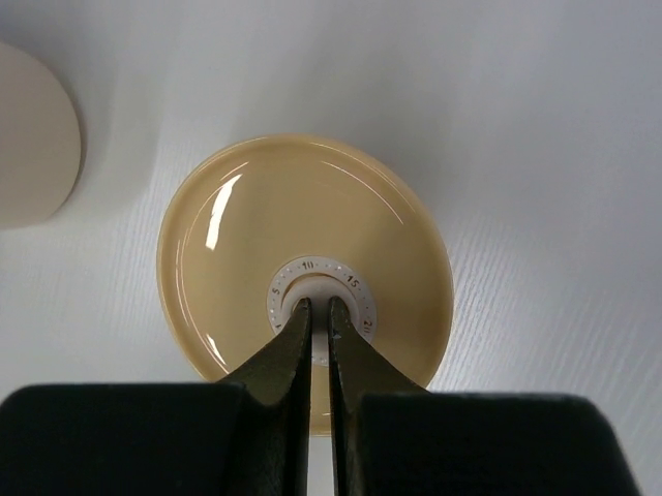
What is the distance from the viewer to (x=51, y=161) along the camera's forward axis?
0.225 meters

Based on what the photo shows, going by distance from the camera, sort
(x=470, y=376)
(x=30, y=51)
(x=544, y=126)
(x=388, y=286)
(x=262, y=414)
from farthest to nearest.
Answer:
(x=30, y=51), (x=470, y=376), (x=544, y=126), (x=388, y=286), (x=262, y=414)

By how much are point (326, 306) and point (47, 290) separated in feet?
0.744

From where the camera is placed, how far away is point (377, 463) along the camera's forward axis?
0.106 ft

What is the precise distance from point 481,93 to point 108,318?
26.2 centimetres

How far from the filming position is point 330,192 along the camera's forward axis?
0.467ft

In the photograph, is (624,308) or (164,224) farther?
(624,308)

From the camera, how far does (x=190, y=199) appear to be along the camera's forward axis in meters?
0.151

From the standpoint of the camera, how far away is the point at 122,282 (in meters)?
0.258

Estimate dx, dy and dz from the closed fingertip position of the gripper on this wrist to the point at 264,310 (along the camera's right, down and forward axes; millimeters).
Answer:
(-22, 3, 8)

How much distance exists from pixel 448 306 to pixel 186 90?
189mm

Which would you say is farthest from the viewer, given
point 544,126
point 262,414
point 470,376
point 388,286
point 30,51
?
point 30,51

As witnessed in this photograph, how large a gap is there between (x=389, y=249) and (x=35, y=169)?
199 mm

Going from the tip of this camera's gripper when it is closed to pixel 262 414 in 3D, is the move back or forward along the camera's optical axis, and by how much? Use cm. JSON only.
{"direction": "back", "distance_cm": 10.8}

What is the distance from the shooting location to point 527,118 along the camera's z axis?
0.655 feet

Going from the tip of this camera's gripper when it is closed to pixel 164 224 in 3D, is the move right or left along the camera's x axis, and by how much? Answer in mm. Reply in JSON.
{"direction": "left", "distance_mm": 59}

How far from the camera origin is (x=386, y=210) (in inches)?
5.55

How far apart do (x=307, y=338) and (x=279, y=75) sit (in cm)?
16.5

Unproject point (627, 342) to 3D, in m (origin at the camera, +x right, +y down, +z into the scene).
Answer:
(0.152, 0.047, 0.206)

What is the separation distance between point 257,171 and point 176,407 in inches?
4.72

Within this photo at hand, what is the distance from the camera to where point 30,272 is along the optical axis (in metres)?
0.271

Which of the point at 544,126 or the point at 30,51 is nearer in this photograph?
the point at 544,126

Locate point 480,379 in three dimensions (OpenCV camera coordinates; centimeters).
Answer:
(8.3, 7.1, 22.3)

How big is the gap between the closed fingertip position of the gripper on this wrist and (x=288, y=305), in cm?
1.2

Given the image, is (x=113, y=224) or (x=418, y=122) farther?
(x=113, y=224)

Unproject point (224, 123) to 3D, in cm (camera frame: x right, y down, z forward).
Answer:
(-6.0, -7.3, 23.0)

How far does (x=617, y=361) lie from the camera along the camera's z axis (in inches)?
8.19
